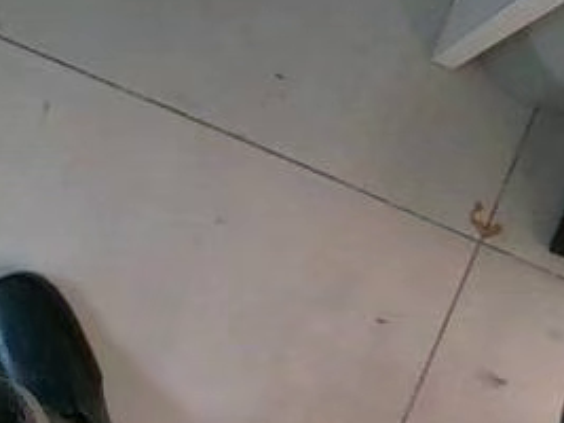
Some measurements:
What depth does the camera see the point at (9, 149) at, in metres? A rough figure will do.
Roughly 0.60 m from the viewpoint.
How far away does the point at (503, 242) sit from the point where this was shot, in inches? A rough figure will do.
Around 25 in.
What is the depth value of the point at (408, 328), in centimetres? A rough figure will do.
The point at (408, 328) sits about 64 cm away.
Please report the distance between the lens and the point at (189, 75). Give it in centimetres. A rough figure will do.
Somewhere near 61 cm.
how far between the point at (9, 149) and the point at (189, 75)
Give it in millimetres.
The distance is about 137 mm.
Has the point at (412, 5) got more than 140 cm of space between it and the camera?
No
